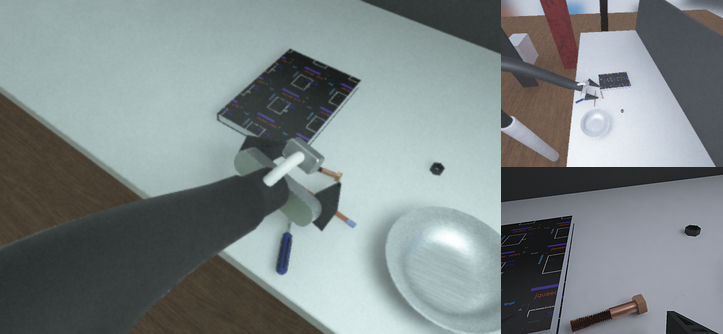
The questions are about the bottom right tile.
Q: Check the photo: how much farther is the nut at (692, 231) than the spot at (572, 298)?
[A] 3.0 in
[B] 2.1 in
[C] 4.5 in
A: [A] 3.0 in
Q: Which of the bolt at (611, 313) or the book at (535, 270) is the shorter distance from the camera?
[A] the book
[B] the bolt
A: [B] the bolt
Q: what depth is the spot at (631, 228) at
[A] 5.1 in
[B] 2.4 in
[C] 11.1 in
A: [C] 11.1 in
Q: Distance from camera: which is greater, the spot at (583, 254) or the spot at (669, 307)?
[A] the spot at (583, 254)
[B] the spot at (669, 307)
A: [A] the spot at (583, 254)
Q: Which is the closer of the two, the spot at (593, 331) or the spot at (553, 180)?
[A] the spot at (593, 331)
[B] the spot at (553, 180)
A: [A] the spot at (593, 331)
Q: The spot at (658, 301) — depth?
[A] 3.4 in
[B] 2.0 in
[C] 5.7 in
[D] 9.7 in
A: [C] 5.7 in
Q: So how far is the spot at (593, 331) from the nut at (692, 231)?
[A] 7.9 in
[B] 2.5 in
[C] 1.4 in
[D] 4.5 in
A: [A] 7.9 in
